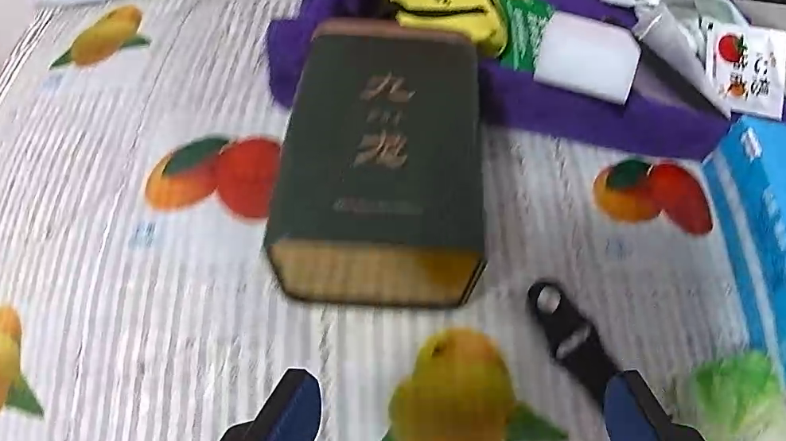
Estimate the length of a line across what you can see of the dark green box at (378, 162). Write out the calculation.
Physical size ≈ 7.6 cm
Endpoints: (281, 157), (482, 169)
Size in the image = √((482 - 281)² + (169 - 157)²) = 201 px
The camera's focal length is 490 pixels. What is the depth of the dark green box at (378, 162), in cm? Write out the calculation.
Distance = focal length × physical size / size in the image = 490 × 7.6 / 201 = 18.5 cm
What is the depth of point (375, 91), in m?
0.189
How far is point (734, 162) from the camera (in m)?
0.256
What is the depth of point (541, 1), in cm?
33.2
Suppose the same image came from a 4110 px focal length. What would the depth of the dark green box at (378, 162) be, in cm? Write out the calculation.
Distance = focal length × physical size / size in the image = 4110 × 7.6 / 201 = 155.4 cm
